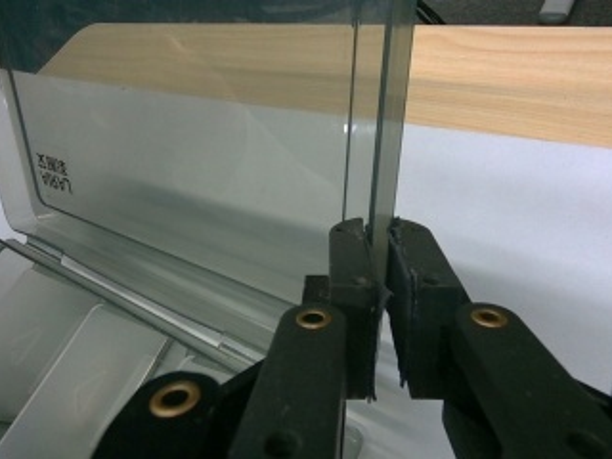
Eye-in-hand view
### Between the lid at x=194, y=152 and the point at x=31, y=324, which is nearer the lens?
the lid

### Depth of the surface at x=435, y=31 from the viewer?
25.5 centimeters

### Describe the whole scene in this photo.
A black two-fingered gripper reaches in from the bottom of the view and is at the edge of a clear, see-through panel that looks like the lid of a hinged case. The lower left shows pale compartments or flaps, and behind the panel there is a white surface with a strip of light wood beyond it. A bit of dark floor shows at the top.

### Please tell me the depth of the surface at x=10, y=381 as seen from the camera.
18.4 centimeters

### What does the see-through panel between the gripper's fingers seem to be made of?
It seems to be made of clear plastic.

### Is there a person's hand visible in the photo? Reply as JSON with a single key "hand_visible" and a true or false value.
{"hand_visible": false}

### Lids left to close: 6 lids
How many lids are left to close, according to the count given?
6 lids

